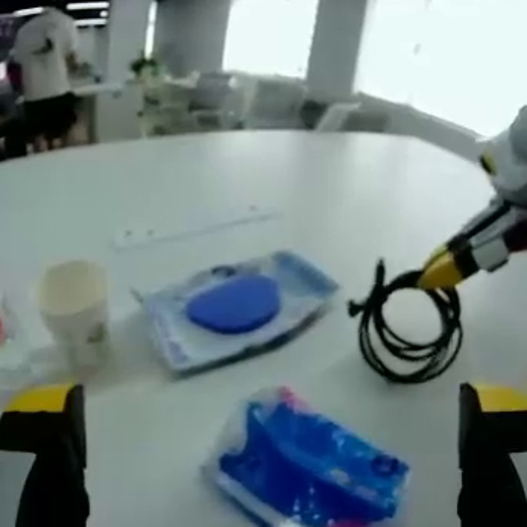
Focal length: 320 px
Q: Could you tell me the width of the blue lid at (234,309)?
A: 10.0 cm
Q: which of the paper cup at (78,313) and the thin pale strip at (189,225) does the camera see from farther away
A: the thin pale strip
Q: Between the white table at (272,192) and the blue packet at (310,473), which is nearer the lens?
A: the blue packet
